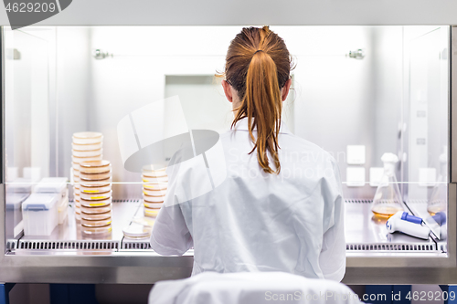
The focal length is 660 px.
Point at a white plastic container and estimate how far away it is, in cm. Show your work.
Pixel: (40, 214)
Edge pixels: (33, 235), (47, 193)
Apparent size = √((47 − 33)² + (235 − 193)²) = 44 px
Real size ≈ 12.0 cm
Depth = focal length × real size ÷ apparent size = 660 × 12.0 ÷ 44 = 180.0 cm
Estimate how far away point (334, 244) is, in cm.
146.5
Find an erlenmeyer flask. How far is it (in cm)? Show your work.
Pixel: (387, 190)
Edge pixels: (386, 216), (390, 153)
Apparent size = √((390 − 386)² + (216 − 153)²) = 63 px
Real size ≈ 19.2 cm
Depth = focal length × real size ÷ apparent size = 660 × 19.2 ÷ 63 = 201.1 cm
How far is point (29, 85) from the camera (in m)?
1.95
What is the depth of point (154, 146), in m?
2.09
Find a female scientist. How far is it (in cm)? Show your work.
Pixel: (259, 182)
Edge pixels: (259, 269), (260, 28)
Apparent size = √((260 − 259)² + (269 − 28)²) = 241 px
Real size ≈ 50.6 cm
Depth = focal length × real size ÷ apparent size = 660 × 50.6 ÷ 241 = 138.6 cm
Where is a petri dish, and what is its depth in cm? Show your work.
Pixel: (95, 176)
Edge pixels: (79, 178), (111, 174)
Apparent size = √((111 − 79)² + (178 − 174)²) = 32 px
Real size ≈ 8.8 cm
Depth = focal length × real size ÷ apparent size = 660 × 8.8 ÷ 32 = 181.5 cm
